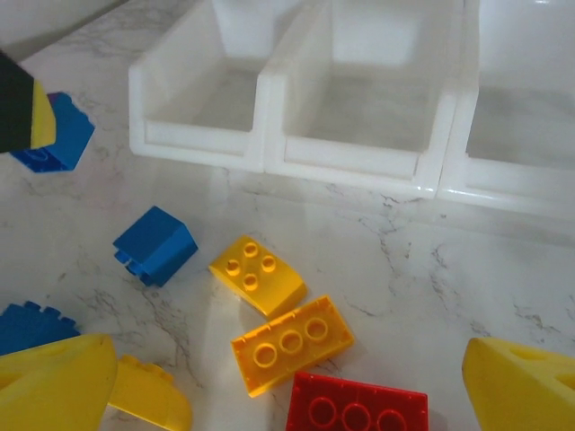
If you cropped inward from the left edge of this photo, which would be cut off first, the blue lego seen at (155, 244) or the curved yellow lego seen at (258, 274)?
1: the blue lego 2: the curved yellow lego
1
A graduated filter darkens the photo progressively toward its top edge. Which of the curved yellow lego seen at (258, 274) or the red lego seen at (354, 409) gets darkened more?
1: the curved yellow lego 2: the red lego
1
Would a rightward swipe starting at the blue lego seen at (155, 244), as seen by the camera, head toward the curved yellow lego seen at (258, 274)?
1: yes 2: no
1
